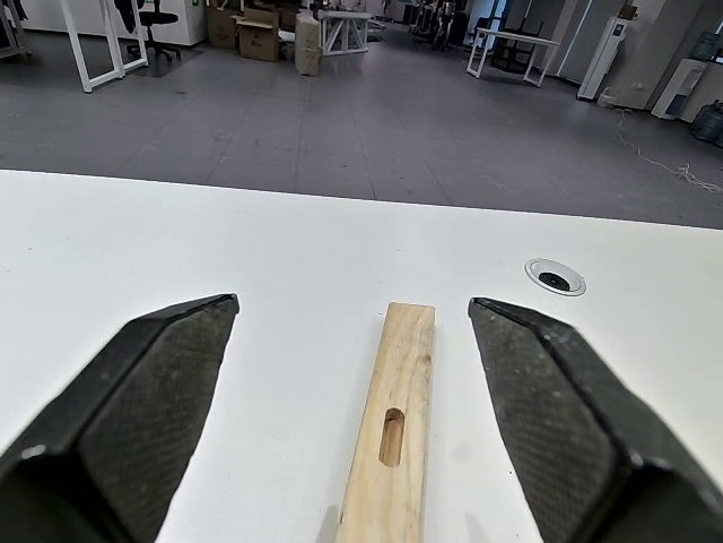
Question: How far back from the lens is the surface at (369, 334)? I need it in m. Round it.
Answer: 0.25 m.

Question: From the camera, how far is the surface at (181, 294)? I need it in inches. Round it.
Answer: 10 in.

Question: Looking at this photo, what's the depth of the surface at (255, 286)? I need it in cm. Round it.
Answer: 28 cm.

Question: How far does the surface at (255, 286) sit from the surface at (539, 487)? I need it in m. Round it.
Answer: 0.25 m.

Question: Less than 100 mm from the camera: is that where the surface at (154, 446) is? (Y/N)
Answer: Y.

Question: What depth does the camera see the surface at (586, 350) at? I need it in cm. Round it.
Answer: 6 cm.

